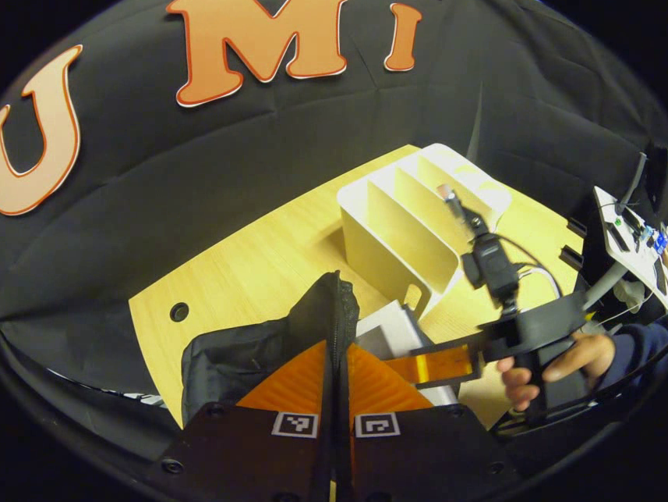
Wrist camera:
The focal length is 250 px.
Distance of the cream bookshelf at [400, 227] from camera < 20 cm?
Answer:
no
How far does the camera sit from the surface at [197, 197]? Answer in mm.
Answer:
468 mm, roughly.
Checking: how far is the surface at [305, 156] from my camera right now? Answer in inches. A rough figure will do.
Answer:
Roughly 23 in from the viewpoint.
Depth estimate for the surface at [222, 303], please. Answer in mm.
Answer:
492 mm or so.
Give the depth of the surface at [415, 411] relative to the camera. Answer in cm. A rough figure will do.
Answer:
Depth: 7 cm.
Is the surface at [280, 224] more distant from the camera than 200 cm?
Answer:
no
